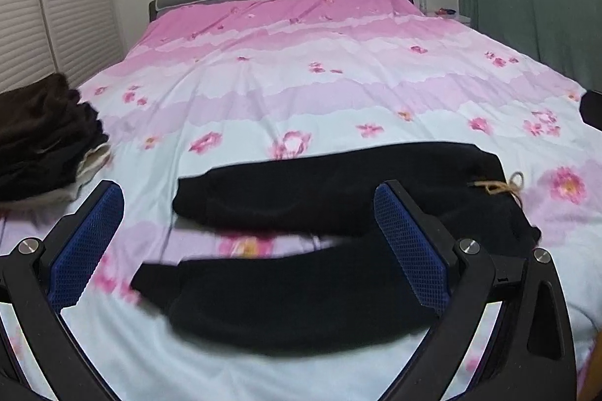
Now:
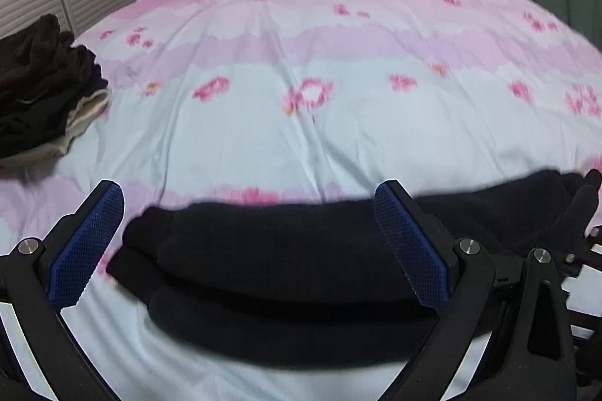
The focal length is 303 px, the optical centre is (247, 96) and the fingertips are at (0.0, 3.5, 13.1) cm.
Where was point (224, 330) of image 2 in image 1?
[234, 328]
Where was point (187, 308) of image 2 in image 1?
[202, 314]
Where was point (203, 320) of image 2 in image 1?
[216, 322]
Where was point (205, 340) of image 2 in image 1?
[219, 338]
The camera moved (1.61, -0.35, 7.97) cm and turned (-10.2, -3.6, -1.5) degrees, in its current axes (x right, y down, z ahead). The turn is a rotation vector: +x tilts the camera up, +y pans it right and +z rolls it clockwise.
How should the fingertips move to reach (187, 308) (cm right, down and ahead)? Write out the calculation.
In image 1: (202, 314)
Lens distortion: too large to triangulate
Estimated depth ≈ 20.5 cm
Right of the camera ≈ -5.0 cm
Down from the camera ≈ 17.8 cm
From the fingertips = (right, down, depth) − fingertips = (-5.0, 17.8, 20.5) − (0.0, 3.5, 13.1) = (-5.0, 14.3, 7.4) cm
If I closed now, would that point be between the fingertips? no
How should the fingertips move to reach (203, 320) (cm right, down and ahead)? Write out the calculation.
In image 1: (216, 322)
Lens distortion: too large to triangulate
Estimated depth ≈ 19.6 cm
Right of the camera ≈ -3.6 cm
Down from the camera ≈ 18.3 cm
From the fingertips = (right, down, depth) − fingertips = (-3.6, 18.3, 19.6) − (0.0, 3.5, 13.1) = (-3.6, 14.8, 6.5) cm
If I closed now, would that point be between the fingertips? no
